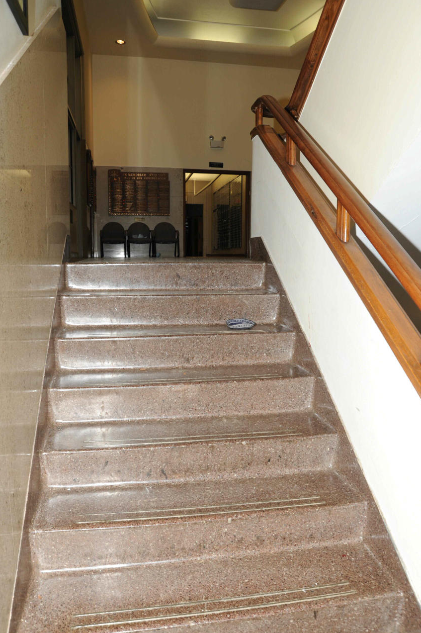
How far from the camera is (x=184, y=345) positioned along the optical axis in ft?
7.97

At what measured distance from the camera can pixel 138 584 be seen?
152cm

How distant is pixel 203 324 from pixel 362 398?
1.13m

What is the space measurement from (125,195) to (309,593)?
285 inches

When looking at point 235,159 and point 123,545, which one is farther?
point 235,159

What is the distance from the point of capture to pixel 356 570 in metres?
1.59

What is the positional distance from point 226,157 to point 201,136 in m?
0.54

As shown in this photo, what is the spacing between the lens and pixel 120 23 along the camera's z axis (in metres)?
6.70

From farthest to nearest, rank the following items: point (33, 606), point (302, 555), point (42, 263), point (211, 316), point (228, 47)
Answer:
1. point (228, 47)
2. point (211, 316)
3. point (42, 263)
4. point (302, 555)
5. point (33, 606)

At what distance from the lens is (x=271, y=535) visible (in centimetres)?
168

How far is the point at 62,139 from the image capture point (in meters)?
3.14

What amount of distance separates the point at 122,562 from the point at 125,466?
360 millimetres

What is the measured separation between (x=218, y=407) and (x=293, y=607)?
919 mm

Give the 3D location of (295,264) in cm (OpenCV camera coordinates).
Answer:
(48, -29, 263)

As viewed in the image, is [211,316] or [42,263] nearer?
[42,263]

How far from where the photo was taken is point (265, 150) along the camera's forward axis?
10.4 ft

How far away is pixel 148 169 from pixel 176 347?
6.12 meters

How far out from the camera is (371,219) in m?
1.76

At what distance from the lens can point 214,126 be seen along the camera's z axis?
8035 millimetres

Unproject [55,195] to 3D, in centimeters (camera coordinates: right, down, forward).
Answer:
(-92, -72, 277)

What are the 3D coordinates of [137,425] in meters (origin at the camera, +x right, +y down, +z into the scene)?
(-0.32, 0.49, 2.05)

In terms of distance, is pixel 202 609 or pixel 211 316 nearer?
pixel 202 609

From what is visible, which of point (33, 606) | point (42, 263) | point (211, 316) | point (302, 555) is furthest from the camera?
point (211, 316)
